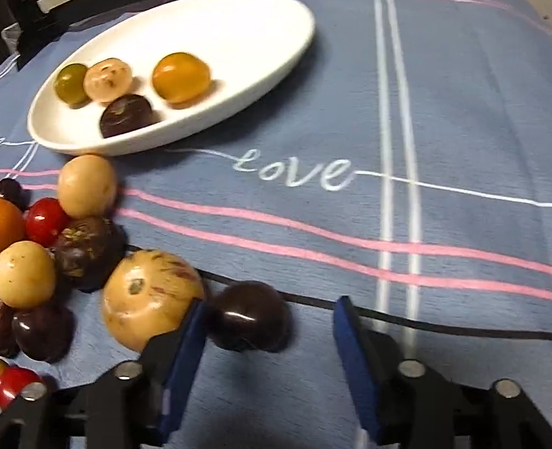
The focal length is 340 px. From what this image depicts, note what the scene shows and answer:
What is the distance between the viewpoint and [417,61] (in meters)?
0.21

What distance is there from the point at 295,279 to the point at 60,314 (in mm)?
122

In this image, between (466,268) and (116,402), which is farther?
(466,268)

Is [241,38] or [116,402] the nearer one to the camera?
[116,402]

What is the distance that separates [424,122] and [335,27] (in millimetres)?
142

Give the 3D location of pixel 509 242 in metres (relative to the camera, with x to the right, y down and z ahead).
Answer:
(0.110, 0.009, 0.131)

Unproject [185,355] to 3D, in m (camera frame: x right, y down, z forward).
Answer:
(-0.026, 0.038, 0.089)

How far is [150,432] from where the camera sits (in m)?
0.06

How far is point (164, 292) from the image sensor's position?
0.12m

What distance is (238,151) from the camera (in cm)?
19.6

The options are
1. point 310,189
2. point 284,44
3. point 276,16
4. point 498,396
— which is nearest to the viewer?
point 498,396

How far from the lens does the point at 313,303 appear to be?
0.449 feet

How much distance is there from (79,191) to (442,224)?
0.627 ft

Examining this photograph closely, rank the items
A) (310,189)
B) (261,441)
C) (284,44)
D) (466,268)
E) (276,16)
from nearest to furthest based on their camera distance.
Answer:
(261,441) < (466,268) < (310,189) < (284,44) < (276,16)

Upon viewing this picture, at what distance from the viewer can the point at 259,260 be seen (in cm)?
15.2

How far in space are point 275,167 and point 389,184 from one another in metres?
0.06

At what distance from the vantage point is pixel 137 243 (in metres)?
0.17

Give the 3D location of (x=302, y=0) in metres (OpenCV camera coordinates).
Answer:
(0.029, -0.241, 0.304)

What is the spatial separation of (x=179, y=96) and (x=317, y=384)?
197 millimetres

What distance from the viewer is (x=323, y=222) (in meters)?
0.16

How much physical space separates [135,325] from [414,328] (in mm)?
110

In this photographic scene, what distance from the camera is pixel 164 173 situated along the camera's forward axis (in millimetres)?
195

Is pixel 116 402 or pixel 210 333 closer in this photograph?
pixel 116 402
